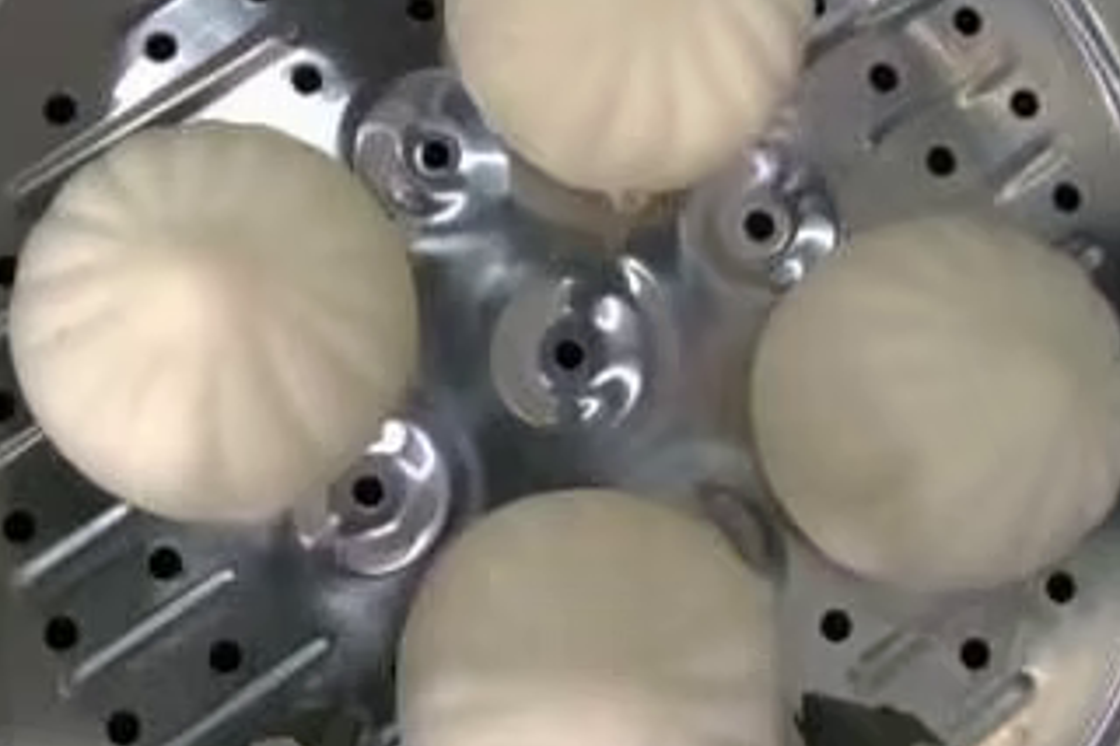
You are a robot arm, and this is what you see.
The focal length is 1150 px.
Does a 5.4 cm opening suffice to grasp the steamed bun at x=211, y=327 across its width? No
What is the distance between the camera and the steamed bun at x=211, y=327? 19.1 cm or so.
